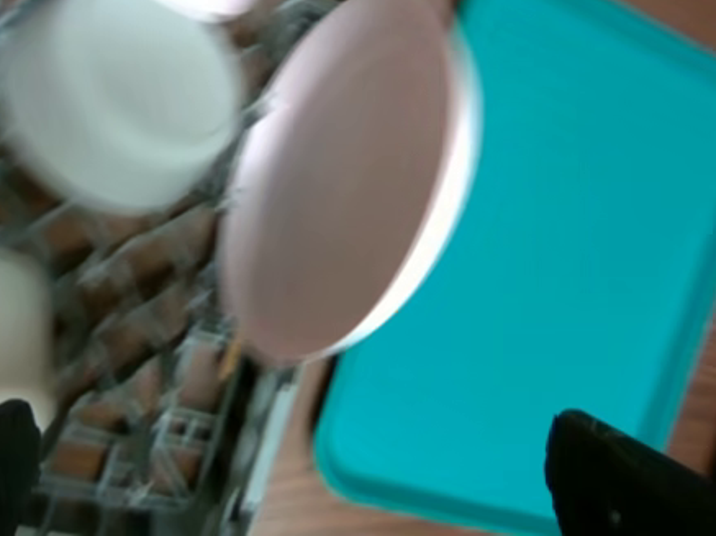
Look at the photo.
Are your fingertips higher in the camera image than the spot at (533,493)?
Yes
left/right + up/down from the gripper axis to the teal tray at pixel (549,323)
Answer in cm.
Right 20.4 centimeters / down 17.3 centimeters
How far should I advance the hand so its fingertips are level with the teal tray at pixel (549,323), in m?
0.283 meters
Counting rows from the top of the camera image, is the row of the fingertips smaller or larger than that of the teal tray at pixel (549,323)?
Larger
